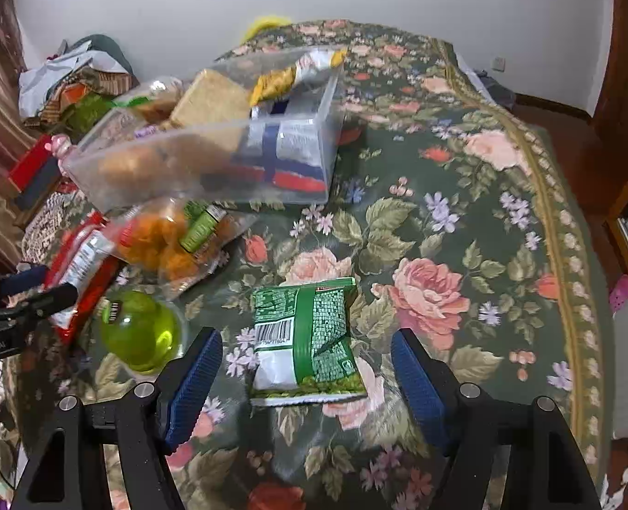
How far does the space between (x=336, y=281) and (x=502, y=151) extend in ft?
0.566

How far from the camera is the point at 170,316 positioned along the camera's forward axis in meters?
0.159

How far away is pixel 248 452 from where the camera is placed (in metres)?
0.114

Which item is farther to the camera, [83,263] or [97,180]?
[97,180]

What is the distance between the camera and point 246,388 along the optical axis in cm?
13.6

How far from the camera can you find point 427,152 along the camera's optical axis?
0.638 ft

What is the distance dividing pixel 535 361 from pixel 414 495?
0.096 m

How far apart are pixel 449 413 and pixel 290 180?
0.526 ft

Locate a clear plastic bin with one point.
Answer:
(203,178)

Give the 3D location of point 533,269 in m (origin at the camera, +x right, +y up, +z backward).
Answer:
(0.143, -0.008, -0.146)

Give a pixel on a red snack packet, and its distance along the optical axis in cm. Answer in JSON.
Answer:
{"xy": [83, 261], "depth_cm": 17.5}

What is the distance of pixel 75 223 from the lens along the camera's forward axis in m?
0.252

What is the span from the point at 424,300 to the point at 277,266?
0.300 ft

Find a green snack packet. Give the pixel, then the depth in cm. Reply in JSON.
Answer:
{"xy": [309, 340], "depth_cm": 12.7}

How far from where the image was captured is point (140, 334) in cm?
13.4

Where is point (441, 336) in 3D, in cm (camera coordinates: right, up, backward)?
(6.8, -4.3, -13.6)

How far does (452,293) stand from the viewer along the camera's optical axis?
5.91 inches

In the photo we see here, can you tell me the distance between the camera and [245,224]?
19.9 cm

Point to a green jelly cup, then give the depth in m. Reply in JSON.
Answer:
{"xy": [140, 330], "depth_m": 0.135}

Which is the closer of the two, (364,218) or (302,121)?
(302,121)

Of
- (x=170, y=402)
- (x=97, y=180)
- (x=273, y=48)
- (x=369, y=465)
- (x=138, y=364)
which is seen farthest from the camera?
(x=273, y=48)
